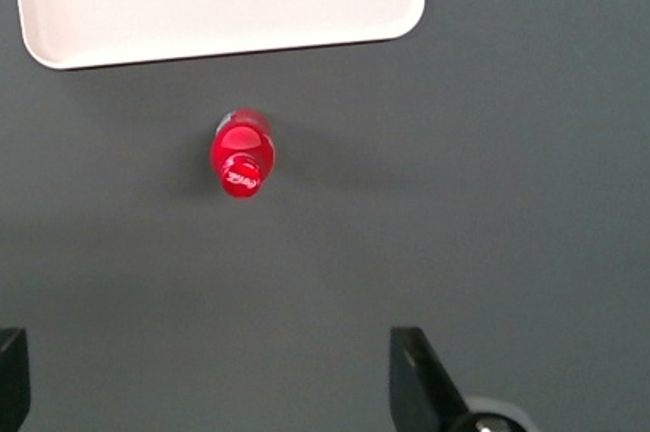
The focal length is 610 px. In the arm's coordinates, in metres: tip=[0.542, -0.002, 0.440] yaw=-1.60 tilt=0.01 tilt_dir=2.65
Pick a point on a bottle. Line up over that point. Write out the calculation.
Bottle: pixel (242, 154)
Spot straight below the gripper: (232, 136)
Gap right in the image ≈ 0.007 m
Gap up in the image ≈ -0.009 m
Image right, in the arm's axes = (cos(yaw), sin(yaw)) = (cos(-1.60), sin(-1.60)) = (-0.029, -1.000)
Image up, in the arm's axes = (-sin(yaw), cos(yaw)) = (1.000, -0.029)
Move = gap right · image right + gap up · image up = 0.007 · (-0.029, -1.000) + (-0.009) · (1.000, -0.029) = (-0.009, -0.007) m
Goal = tip + move = (0.542, -0.002) + (-0.009, -0.007) = (0.533, -0.009) m
Distance to move = √((-0.009)² + (-0.007)²) = 0.011 m
Lined up already (within 0.02 m)? 0.011 < 0.02, so yes
